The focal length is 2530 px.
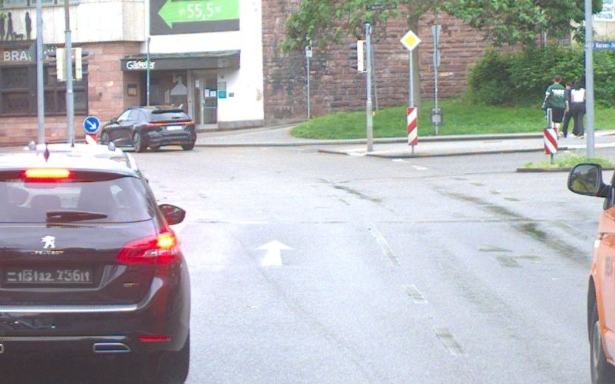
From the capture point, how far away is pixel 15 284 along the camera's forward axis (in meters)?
14.4

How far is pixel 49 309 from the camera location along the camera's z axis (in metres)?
14.5

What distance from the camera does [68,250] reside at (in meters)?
14.5

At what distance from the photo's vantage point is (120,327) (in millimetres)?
14478

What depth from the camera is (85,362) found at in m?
14.5

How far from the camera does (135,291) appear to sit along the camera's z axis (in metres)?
14.6

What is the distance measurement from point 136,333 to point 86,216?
77 cm

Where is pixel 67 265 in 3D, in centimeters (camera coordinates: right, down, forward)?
(-138, 42, 1451)

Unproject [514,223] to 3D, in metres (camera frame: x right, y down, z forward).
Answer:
(3.25, 0.50, 39.54)

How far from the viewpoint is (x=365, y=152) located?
70895mm

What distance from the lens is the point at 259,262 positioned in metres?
30.5

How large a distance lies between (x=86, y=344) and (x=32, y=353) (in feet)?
1.04

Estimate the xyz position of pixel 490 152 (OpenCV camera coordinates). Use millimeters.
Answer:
(4822, -1025, 66282)

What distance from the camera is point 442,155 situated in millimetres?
66825
